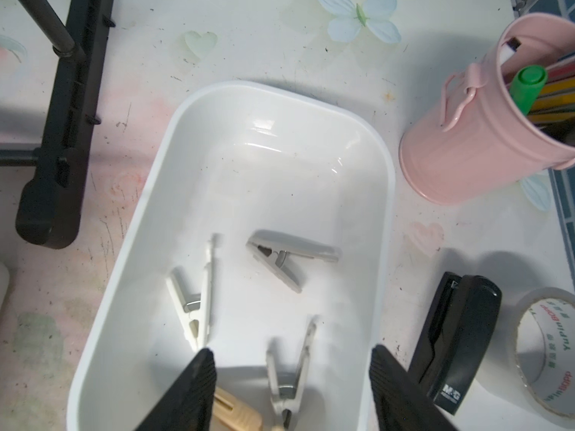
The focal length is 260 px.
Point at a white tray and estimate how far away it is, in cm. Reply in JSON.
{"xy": [268, 159], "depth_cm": 24.1}
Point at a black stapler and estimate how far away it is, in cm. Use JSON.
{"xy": [456, 334], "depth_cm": 19.6}
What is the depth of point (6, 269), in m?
0.193
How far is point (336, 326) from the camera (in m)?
0.207
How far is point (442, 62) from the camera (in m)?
0.305
